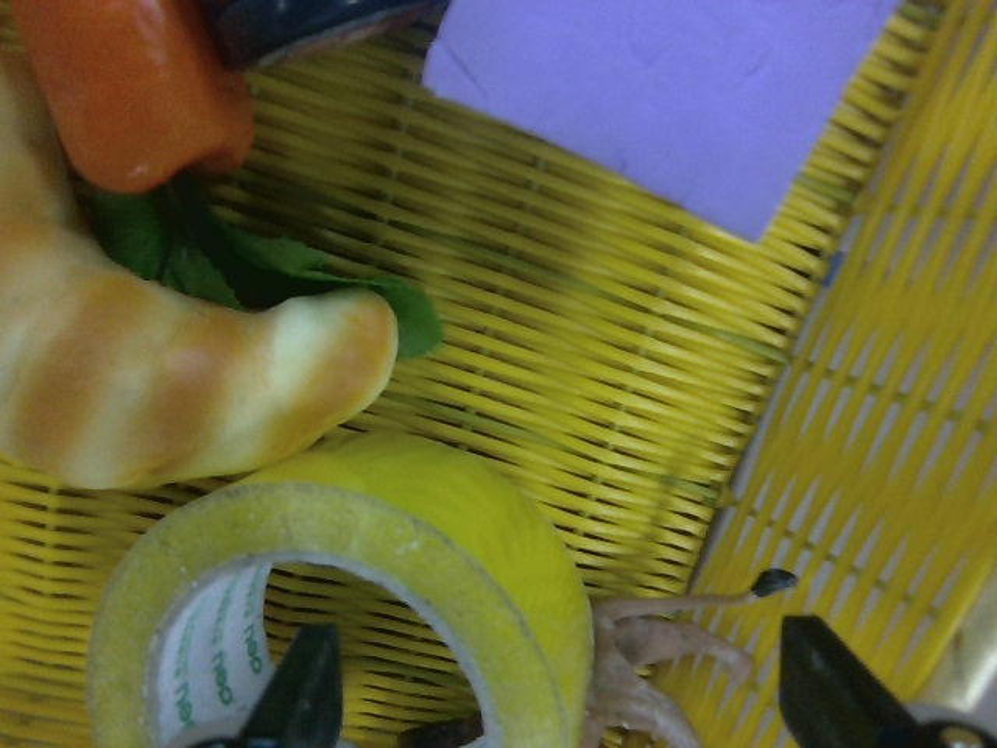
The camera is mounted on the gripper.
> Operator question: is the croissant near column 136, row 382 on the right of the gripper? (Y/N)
N
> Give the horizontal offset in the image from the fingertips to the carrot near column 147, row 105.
My estimate is 0.080m to the left.
